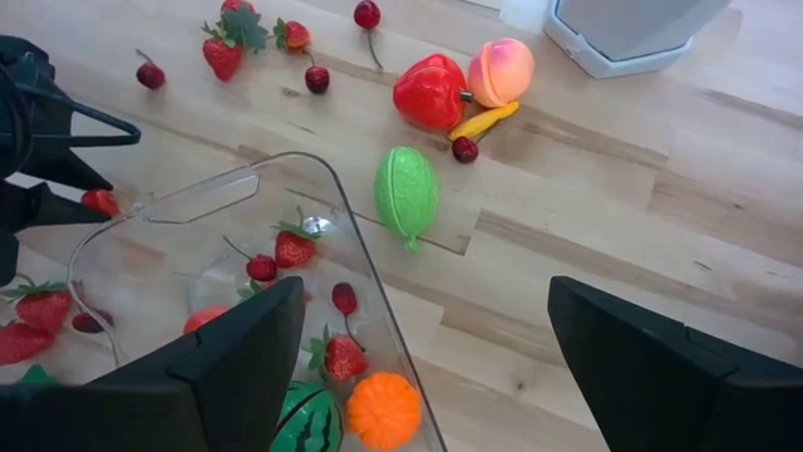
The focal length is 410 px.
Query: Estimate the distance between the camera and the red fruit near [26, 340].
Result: 32 cm
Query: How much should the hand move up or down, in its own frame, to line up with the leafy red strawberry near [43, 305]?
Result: 12 cm down
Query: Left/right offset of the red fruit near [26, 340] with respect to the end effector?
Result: 31 cm to the left
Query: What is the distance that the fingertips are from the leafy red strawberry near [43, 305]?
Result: 37 cm
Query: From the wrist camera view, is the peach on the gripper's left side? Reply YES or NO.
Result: NO
